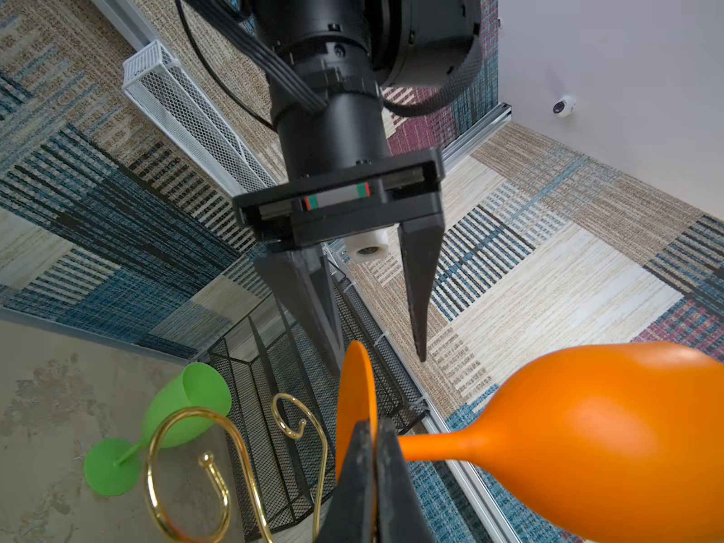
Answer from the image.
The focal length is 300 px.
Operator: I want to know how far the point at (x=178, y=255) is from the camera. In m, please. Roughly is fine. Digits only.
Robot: 0.59
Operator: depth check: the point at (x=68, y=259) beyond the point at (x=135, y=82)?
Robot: yes
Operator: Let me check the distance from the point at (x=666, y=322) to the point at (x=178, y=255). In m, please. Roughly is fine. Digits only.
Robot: 0.83
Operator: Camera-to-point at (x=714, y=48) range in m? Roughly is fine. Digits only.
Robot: 0.36
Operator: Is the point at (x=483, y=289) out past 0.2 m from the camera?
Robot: yes
